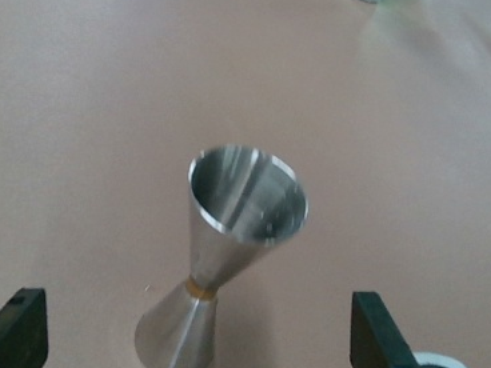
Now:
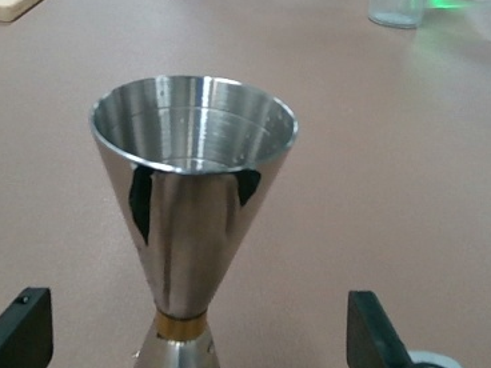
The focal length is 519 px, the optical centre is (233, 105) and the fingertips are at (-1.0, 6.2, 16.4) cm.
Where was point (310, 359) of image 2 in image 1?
[262, 301]
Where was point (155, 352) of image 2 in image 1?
[180, 301]
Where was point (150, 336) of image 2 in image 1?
[178, 290]
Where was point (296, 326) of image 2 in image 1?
[256, 278]
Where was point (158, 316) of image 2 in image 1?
[189, 281]
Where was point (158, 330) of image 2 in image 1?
[186, 288]
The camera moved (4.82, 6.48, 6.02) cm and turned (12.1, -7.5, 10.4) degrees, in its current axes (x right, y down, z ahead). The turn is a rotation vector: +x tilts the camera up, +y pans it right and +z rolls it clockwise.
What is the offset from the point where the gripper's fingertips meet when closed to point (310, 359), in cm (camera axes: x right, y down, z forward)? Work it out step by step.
Match in image 1: (262, 301)
Lens distortion: small
With the camera's turn undone = (262, 301) rotated by (-12.1, 7.5, -10.4) degrees = (389, 428)
Parallax in x = 389 - 310 = 79 px
Pixels from centre = 389 - 233 = 156 px
Depth = (focal length * move right - pixels from centre * move ahead) / parallax = (519 * 4.82 - 156 * 6.02) / 79 = (2501.58 - 939.12) / 79 = 1562.46 / 79 = 19.8 cm
Right of the camera = (x - centre x) * depth / focal length = (310 - 233) * 19.8 / 519 = 2.9 cm
Down from the camera = (y - centre y) * depth / focal length = (359 - 105) * 19.8 / 519 = 9.7 cm
From the fingertips = (right, down, depth) - fingertips = (2.9, 9.7, 19.8) - (-1.0, 6.2, 16.4) = (3.9, 3.5, 3.4) cm
Is that point where the fingertips would close? no
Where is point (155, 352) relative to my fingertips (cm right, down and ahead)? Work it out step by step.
Match in image 1: (180, 301)
Lens distortion: small
With the camera's turn undone = (180, 301) rotated by (-12.1, 7.5, -10.4) degrees = (297, 440)
Parallax in x = 297 - 155 = 142 px
Pixels from centre = 297 - 233 = 64 px
Depth = (focal length * move right - pixels from centre * move ahead) / parallax = (519 * 4.82 - 64 * 6.02) / 142 = (2501.58 - 385.28) / 142 = 2116.3 / 142 = 14.9 cm
Right of the camera = (x - centre x) * depth / focal length = (155 - 233) * 14.9 / 519 = -2.2 cm
Down from the camera = (y - centre y) * depth / focal length = (352 - 105) * 14.9 / 519 = 7.1 cm
From the fingertips = (right, down, depth) - fingertips = (-2.2, 7.1, 14.9) - (-1.0, 6.2, 16.4) = (-1.2, 0.9, -1.5) cm
Is that point where the fingertips would close? yes
